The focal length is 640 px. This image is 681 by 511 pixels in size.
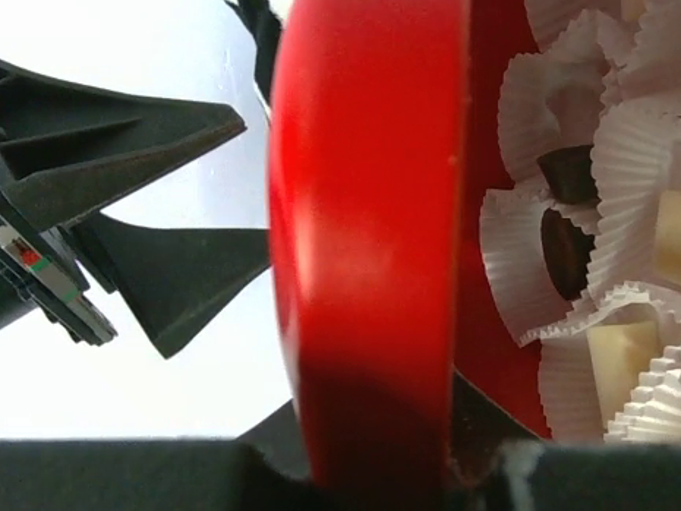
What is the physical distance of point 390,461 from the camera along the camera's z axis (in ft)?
0.18

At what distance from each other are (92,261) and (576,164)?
0.23 metres

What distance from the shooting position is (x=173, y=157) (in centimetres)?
22.8

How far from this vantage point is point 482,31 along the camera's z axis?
0.718 ft

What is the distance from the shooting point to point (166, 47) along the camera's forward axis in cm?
51.9

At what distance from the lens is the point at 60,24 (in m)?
0.50

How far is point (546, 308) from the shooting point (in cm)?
25.0

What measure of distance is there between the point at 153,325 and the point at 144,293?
0.058 ft

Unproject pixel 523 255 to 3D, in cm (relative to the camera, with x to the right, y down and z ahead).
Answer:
(7.7, 0.0, 26.2)

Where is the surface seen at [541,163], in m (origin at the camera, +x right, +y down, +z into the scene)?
(0.074, -0.034, 0.227)

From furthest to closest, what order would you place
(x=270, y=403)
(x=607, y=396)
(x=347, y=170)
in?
(x=270, y=403) → (x=607, y=396) → (x=347, y=170)

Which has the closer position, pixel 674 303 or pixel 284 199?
pixel 284 199

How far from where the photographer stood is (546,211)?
23.9 cm

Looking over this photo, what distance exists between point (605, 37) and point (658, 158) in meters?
0.04

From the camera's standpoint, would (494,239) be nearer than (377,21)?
No

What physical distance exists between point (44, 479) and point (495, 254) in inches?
9.96

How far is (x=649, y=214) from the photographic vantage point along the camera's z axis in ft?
0.60

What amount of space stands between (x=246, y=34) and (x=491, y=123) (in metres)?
0.35

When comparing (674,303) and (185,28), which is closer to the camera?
(674,303)

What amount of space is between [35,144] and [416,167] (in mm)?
207

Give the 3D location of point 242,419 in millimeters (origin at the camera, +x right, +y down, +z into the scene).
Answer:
(-83, 141, 553)

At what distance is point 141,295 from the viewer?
0.31 meters

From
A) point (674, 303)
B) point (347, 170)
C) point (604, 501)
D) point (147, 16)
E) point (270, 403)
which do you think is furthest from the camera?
point (270, 403)
